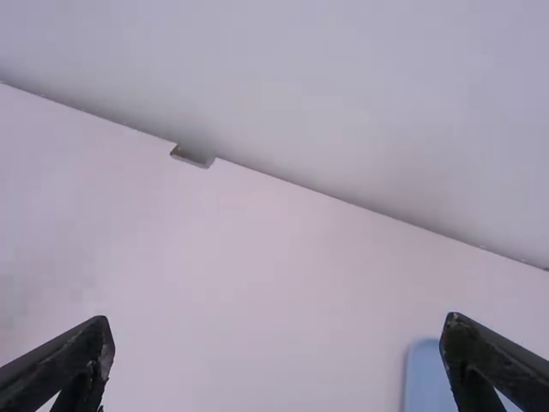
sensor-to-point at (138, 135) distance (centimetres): 52.8
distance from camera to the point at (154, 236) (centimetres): 41.8
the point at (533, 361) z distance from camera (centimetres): 6.5
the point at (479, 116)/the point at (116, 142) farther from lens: point at (116, 142)
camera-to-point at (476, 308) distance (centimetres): 42.7
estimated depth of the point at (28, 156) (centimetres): 46.4
